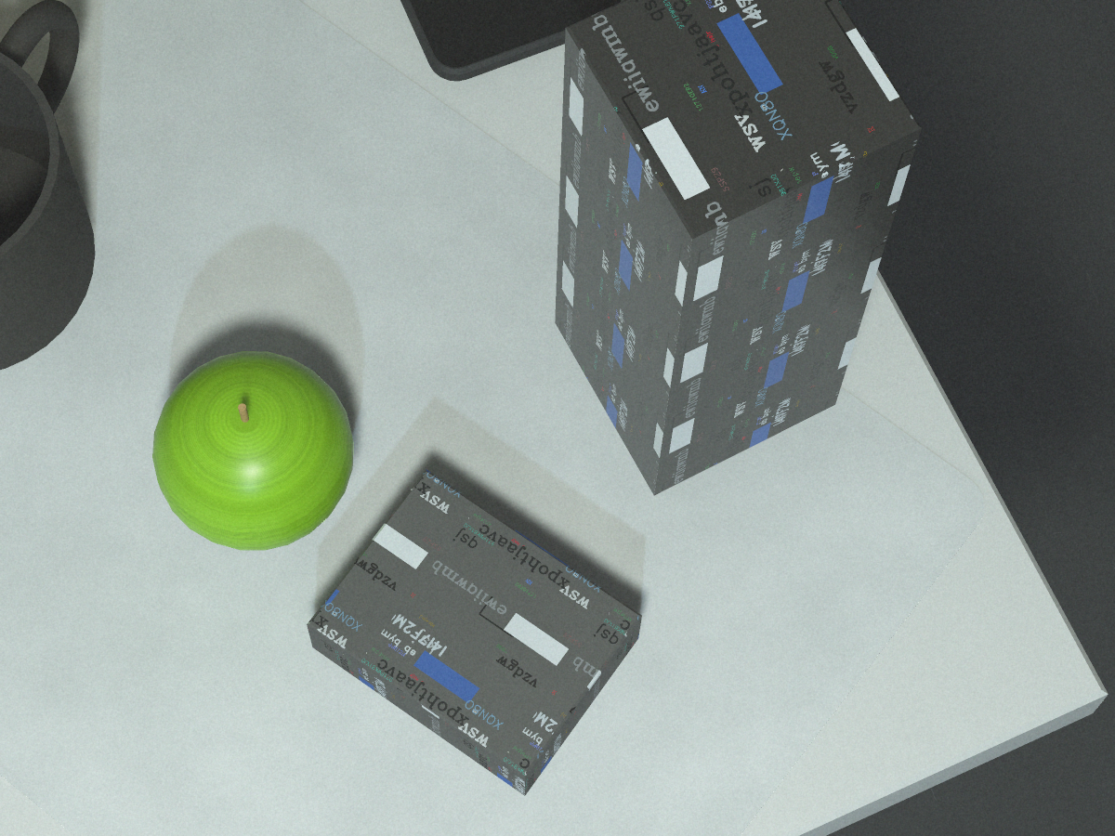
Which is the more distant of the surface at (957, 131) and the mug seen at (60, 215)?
My answer is the surface at (957, 131).
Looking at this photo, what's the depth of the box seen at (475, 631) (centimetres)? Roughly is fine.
Estimated at 86 cm.
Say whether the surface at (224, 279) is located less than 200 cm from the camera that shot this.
Yes.
